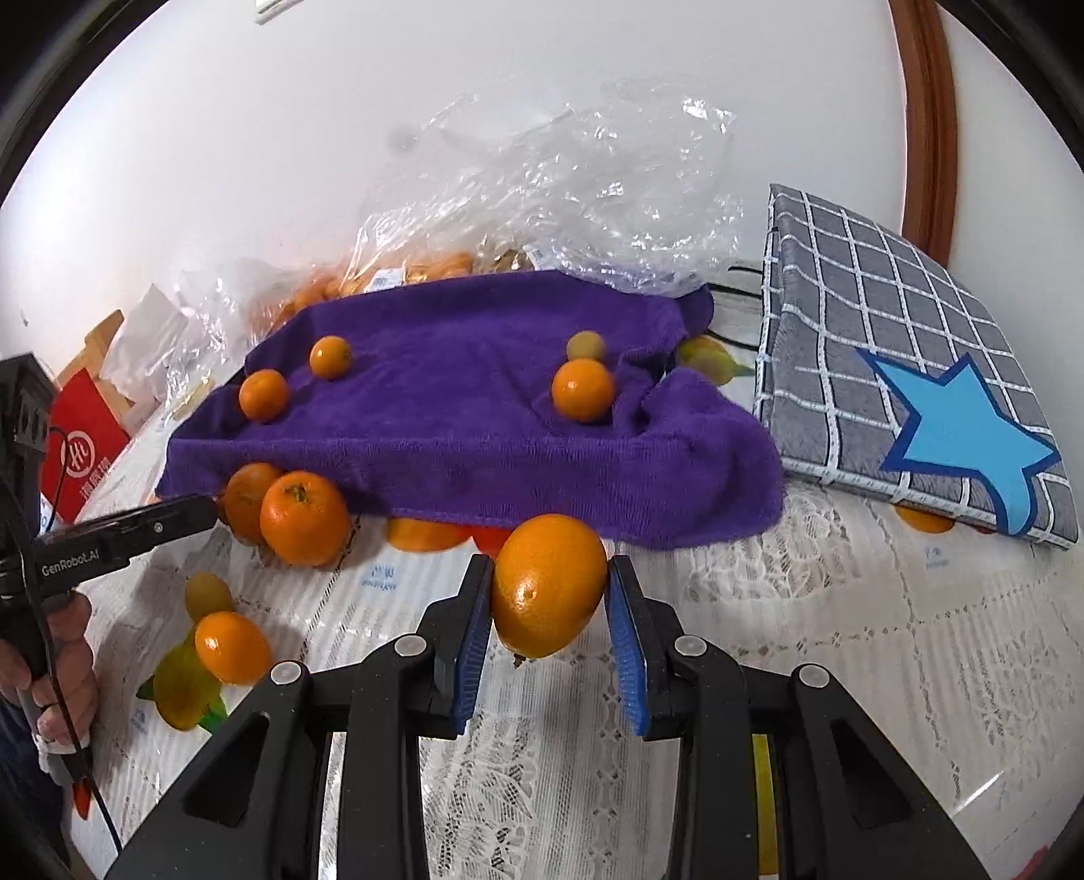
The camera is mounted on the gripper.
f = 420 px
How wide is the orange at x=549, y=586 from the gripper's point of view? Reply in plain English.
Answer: Maybe 0.029 m.
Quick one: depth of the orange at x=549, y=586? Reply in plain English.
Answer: It's about 0.101 m away.
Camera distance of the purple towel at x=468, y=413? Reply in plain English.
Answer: The purple towel at x=468, y=413 sits about 0.230 m away.
